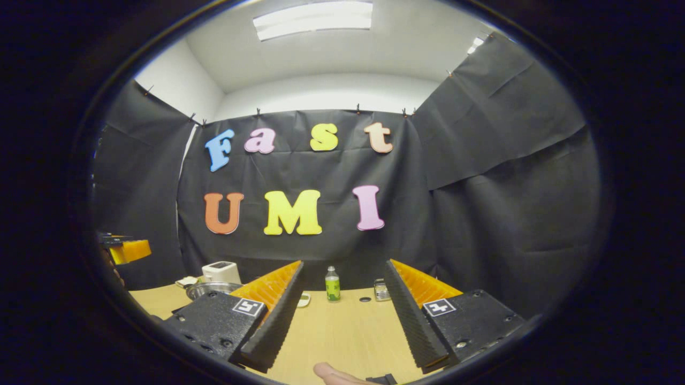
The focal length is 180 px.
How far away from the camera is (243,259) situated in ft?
2.865

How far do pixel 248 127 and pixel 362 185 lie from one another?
3.357 feet

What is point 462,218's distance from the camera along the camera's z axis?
750 mm

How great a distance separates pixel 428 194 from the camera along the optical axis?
3.545 ft

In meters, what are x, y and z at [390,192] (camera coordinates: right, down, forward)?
(0.306, -0.035, 1.093)

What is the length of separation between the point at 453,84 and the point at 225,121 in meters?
1.767

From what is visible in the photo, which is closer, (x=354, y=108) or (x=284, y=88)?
(x=354, y=108)

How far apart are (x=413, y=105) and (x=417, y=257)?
86.23 inches

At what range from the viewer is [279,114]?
3.925 ft

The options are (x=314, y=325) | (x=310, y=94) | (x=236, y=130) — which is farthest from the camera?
(x=310, y=94)

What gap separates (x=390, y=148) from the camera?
4.001 feet

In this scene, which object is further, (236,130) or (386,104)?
(386,104)

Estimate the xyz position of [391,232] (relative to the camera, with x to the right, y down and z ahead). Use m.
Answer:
(0.295, 0.250, 1.021)

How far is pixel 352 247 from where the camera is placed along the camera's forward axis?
978 millimetres

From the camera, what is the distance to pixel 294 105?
177.4cm

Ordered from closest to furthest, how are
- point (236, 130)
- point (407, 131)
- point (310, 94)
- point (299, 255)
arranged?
point (299, 255) → point (236, 130) → point (407, 131) → point (310, 94)

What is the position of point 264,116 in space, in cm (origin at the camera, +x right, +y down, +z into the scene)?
(-65.0, -74.5, 116.0)

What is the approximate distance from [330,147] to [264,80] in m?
2.366

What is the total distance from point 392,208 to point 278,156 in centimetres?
87.2

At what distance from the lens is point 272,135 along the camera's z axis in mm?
1129

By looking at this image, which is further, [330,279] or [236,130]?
[236,130]

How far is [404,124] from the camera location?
1295mm

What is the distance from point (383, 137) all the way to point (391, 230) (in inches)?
31.63
